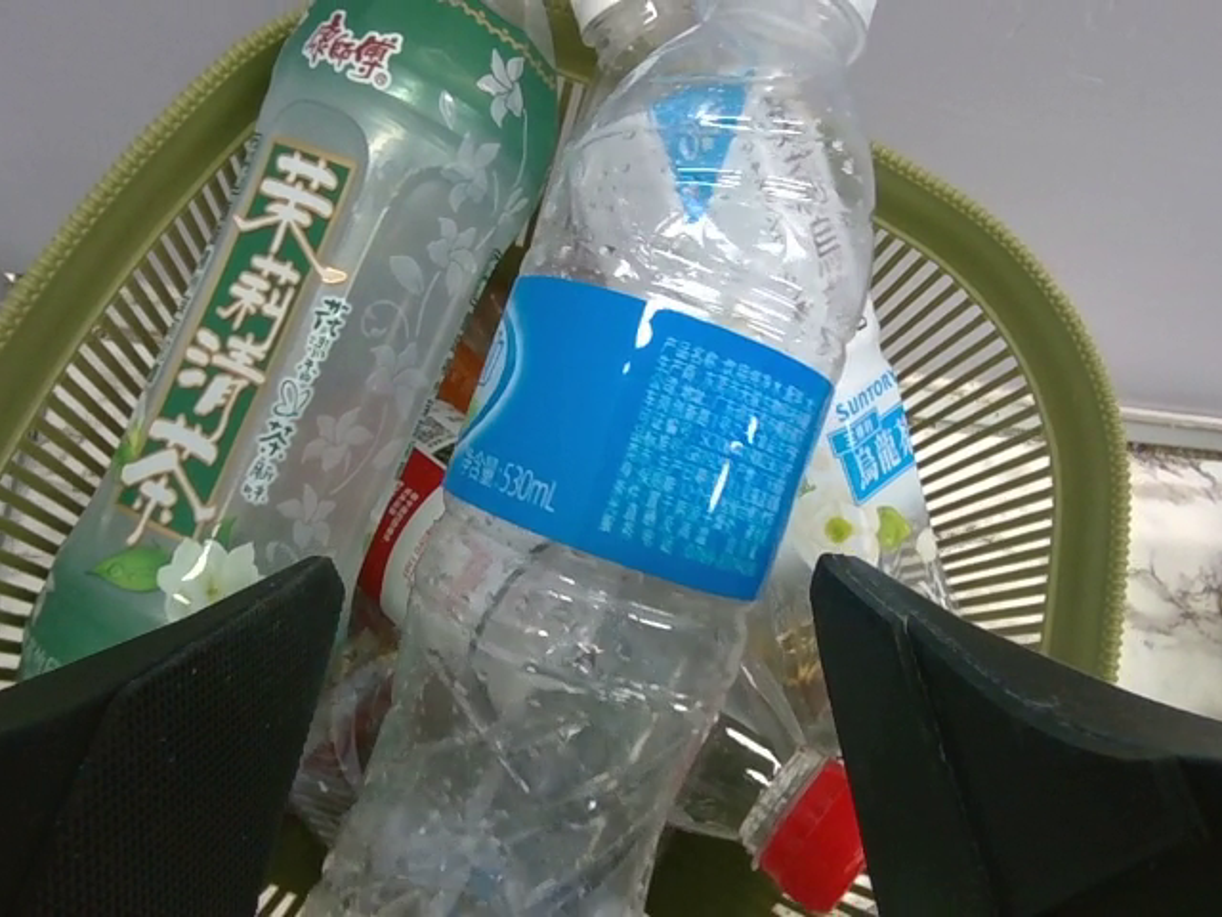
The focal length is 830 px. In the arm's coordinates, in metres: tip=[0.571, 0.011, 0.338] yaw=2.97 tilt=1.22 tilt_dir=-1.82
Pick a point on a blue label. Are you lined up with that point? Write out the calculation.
Blue label: pixel (638, 438)
Where the gripper would land if lowered vertically: (574, 571)
Gap right in the image: about 0.003 m
Gap up in the image: about 0.014 m
Image right, in the arm's axes = (cos(yaw), sin(yaw)) = (cos(2.97), sin(2.97)) = (-0.985, 0.171)
Image up, in the arm's axes = (-sin(yaw), cos(yaw)) = (-0.171, -0.985)
Move = gap right * image right + gap up * image up = 0.003 * (-0.985, 0.171) + 0.014 * (-0.171, -0.985) = (-0.005, -0.013) m
New position = tip + move = (0.571, 0.011) + (-0.005, -0.013) = (0.566, -0.002) m
Distance to move = sqrt((-0.005)^2 + (-0.013)^2) = 0.014 m
Lined up (within 0.02 m)? 0.014 < 0.02, so yes
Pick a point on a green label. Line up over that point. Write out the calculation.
Green label: pixel (170, 472)
Where the gripper would land if lowered vertically: (574, 571)
Gap right in the image: about -0.079 m
Gap up in the image: about 0.024 m
Image right, in the arm's axes = (cos(yaw), sin(yaw)) = (cos(2.97), sin(2.97)) = (-0.985, 0.171)
Image up, in the arm's axes = (-sin(yaw), cos(yaw)) = (-0.171, -0.985)
Move = gap right * image right + gap up * image up = -0.079 * (-0.985, 0.171) + 0.024 * (-0.171, -0.985) = (0.074, -0.037) m
New position = tip + move = (0.571, 0.011) + (0.074, -0.037) = (0.645, -0.026) m
Distance to move = sqrt(0.074^2 + (-0.037)^2) = 0.083 m
Lined up to begin with (within 0.02 m)? 0.083 >= 0.02, so no
